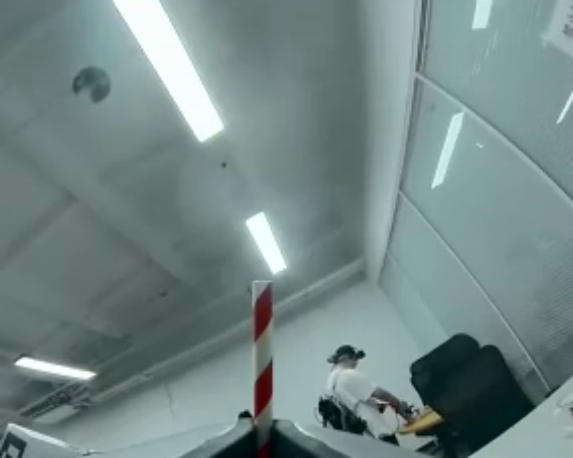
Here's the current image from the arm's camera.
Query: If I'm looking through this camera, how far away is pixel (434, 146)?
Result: approx. 190.4 centimeters
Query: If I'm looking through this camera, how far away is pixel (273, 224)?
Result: approx. 419.0 centimeters
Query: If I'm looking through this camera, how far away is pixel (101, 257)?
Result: approx. 331.8 centimeters
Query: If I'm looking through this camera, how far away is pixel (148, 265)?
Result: approx. 377.0 centimeters
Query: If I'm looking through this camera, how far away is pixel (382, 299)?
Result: approx. 451.8 centimeters
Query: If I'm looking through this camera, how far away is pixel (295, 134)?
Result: approx. 320.9 centimeters
